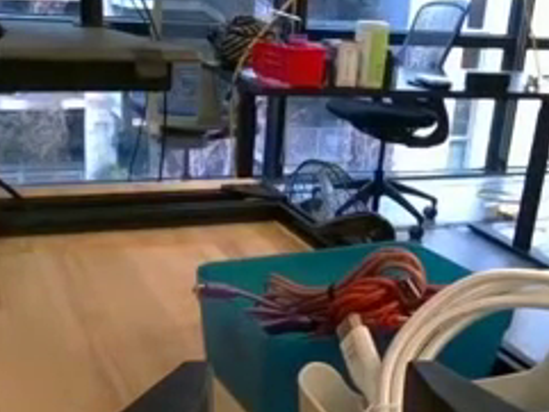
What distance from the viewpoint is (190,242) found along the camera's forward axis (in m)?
0.742

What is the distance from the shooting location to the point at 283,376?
40.6cm

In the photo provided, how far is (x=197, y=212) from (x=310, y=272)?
28.8 centimetres

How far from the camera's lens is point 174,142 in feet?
10.261

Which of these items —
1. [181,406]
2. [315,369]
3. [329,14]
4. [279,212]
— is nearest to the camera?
[181,406]

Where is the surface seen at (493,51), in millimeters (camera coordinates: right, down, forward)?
(1361, -957, 4734)

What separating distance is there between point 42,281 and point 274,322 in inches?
10.92

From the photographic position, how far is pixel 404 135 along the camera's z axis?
11.142 ft

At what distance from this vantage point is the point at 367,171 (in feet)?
13.274

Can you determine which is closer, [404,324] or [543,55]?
[404,324]

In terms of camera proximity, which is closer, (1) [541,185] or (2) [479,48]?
(1) [541,185]

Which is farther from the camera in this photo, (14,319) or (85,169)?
(85,169)

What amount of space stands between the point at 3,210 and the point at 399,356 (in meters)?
0.523

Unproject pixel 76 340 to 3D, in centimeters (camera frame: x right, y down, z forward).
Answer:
(-14.1, 9.6, 51.5)

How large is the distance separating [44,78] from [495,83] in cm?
217.5

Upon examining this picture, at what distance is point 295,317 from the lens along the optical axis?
0.421 meters

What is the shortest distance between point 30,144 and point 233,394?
10.729 ft

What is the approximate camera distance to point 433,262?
550 mm

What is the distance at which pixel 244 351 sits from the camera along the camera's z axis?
428 mm

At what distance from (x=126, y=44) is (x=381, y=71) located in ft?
5.221

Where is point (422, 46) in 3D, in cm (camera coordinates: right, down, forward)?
(75.6, -80.9, 388.0)

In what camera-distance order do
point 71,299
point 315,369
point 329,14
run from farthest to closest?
1. point 329,14
2. point 71,299
3. point 315,369

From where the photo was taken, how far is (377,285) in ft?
1.252
